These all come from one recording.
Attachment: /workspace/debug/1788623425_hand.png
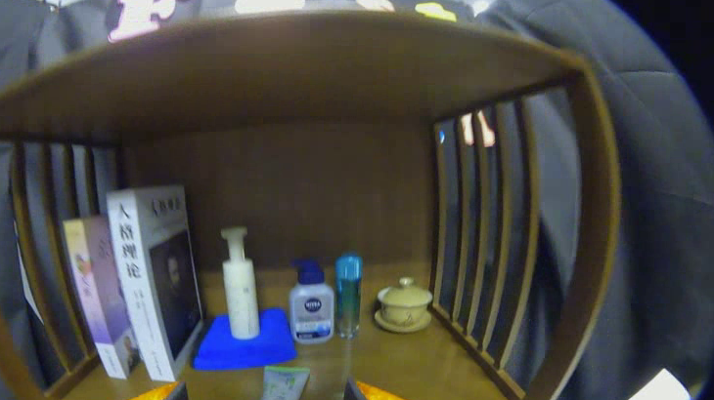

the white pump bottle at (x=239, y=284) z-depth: 39 cm
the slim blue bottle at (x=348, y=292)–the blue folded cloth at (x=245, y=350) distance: 16 cm
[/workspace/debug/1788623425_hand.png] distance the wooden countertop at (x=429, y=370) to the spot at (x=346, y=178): 35 cm
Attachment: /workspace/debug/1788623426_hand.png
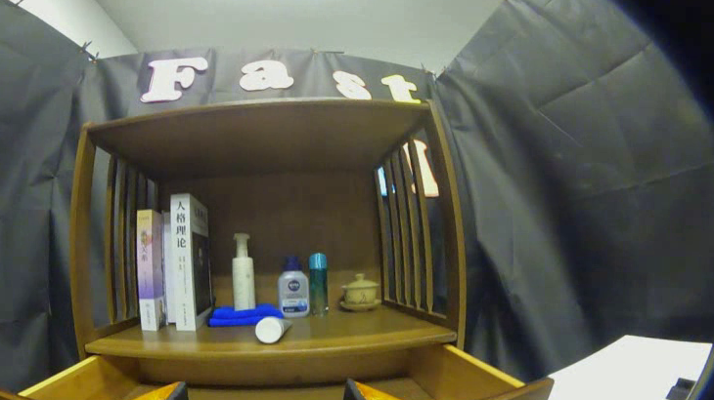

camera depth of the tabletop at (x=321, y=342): 39 cm
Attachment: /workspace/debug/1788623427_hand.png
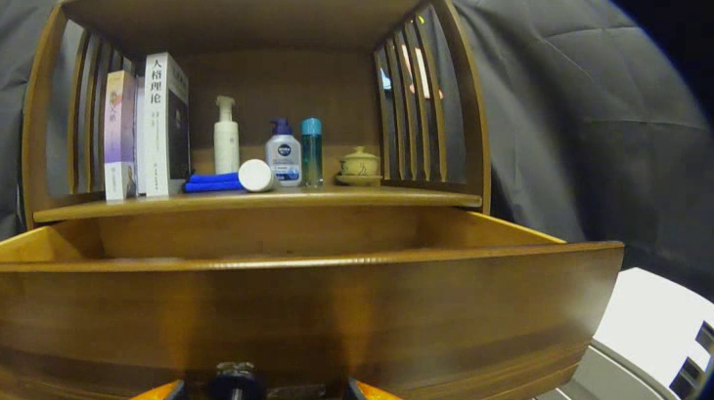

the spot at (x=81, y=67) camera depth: 32 cm
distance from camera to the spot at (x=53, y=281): 9 cm
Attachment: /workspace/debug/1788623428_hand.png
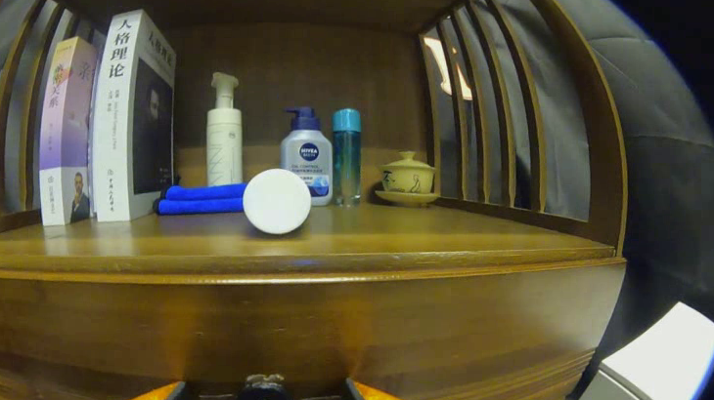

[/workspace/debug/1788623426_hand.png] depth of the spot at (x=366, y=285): 63 cm
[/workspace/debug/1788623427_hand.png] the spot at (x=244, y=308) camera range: 12 cm
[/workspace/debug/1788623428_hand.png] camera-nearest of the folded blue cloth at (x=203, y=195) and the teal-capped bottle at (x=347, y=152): The folded blue cloth
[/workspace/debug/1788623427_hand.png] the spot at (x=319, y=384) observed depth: 13 cm
